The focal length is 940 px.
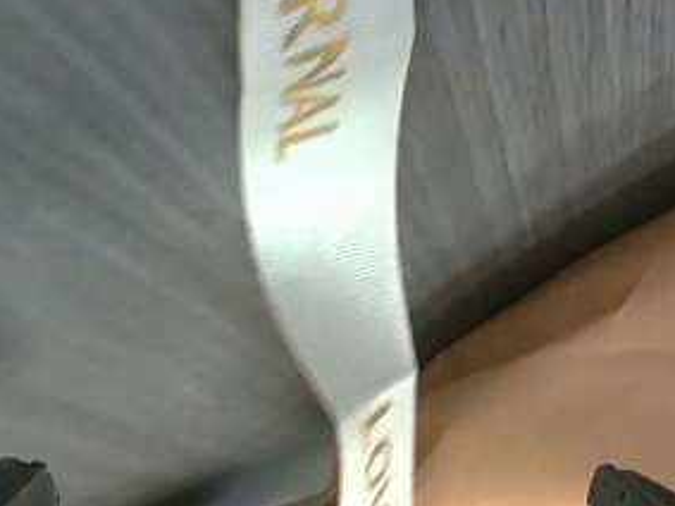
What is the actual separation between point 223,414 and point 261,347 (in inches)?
1.14

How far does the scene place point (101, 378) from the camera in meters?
0.173

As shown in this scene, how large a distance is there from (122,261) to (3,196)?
2.8cm

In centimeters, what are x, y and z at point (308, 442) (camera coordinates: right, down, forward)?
(-0.8, 5.5, 26.8)

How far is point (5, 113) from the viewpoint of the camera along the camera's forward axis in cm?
10.9

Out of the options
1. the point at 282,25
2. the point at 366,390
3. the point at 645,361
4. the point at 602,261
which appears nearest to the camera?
the point at 282,25

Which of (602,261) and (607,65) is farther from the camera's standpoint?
(602,261)

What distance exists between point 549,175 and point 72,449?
11.4cm

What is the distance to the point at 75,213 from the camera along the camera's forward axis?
130 millimetres

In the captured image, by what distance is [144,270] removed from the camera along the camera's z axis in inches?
5.91

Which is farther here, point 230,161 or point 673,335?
point 673,335

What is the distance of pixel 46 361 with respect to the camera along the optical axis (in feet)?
0.520

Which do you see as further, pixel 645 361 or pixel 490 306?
pixel 490 306

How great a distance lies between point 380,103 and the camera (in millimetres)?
140

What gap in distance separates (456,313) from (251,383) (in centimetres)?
5.8

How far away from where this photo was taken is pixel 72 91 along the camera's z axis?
112 millimetres

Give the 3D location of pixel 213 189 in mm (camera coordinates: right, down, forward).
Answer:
(-18, -9, 142)

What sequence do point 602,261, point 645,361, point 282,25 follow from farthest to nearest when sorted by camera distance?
1. point 602,261
2. point 645,361
3. point 282,25

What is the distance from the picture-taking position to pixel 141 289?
15.5 centimetres

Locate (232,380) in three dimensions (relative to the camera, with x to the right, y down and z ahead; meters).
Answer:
(-0.023, 0.028, 0.204)

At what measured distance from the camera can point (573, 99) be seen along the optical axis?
174 mm

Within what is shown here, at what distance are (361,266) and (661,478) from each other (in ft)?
0.262
